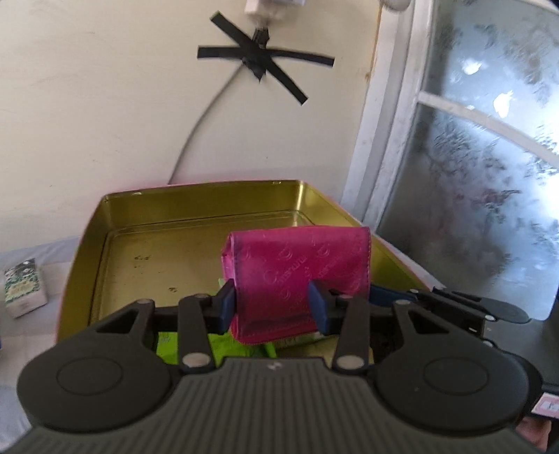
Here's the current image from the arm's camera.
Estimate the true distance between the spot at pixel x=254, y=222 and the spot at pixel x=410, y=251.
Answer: 34.5 centimetres.
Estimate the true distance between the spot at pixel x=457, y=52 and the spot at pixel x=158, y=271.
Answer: 59.2 centimetres.
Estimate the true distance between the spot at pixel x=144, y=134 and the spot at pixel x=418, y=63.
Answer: 49.0 centimetres.
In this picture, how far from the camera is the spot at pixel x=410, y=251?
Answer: 50.2 centimetres.
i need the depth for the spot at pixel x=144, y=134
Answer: 30.3 centimetres.
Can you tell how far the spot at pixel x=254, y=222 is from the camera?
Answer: 39.9 centimetres.
